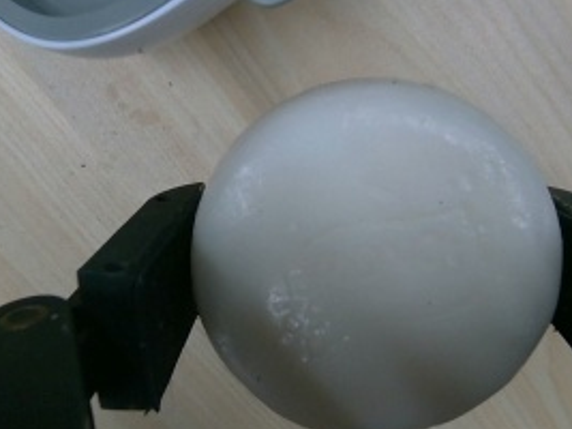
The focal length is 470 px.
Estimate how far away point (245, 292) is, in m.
0.076
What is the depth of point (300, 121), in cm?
7.4
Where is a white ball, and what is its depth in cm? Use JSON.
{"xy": [378, 243], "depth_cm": 7.2}
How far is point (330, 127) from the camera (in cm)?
7.2
